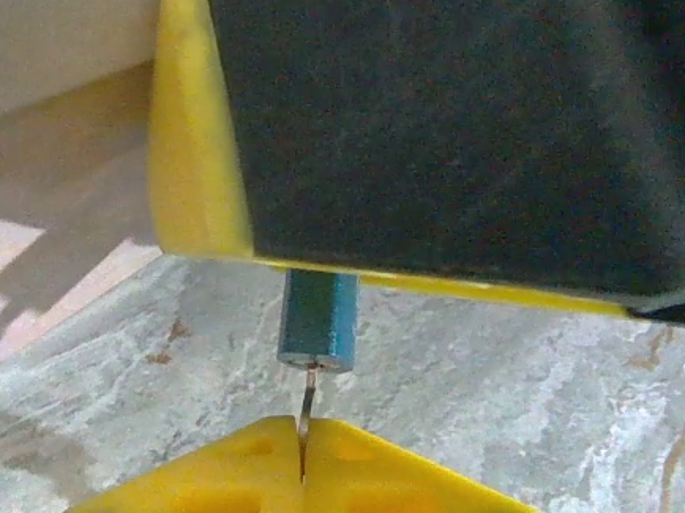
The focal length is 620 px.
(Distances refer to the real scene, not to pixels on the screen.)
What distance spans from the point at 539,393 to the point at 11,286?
12.2 cm

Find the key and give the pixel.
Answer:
(306, 406)

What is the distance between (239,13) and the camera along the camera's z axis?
59 millimetres

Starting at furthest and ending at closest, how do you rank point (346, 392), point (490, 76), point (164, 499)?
point (346, 392)
point (164, 499)
point (490, 76)

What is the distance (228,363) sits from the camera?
132 mm

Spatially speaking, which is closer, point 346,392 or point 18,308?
point 18,308

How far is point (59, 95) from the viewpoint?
0.07 m

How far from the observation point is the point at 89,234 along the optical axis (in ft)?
0.33

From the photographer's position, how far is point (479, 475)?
5.51 inches

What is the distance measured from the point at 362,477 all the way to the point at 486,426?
0.264 feet

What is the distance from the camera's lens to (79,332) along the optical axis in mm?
124

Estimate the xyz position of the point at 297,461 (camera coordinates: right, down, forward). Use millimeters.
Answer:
(-6, 25, 77)

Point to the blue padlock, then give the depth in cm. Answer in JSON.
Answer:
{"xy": [318, 322], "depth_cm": 8.5}

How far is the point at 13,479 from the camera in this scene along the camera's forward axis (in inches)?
4.18

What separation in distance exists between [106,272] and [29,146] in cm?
5.5

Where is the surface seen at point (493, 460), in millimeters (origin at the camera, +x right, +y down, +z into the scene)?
(33, 45, 143)

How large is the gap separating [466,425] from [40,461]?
9.0cm

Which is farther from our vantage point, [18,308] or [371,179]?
[18,308]

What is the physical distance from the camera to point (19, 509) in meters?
0.10
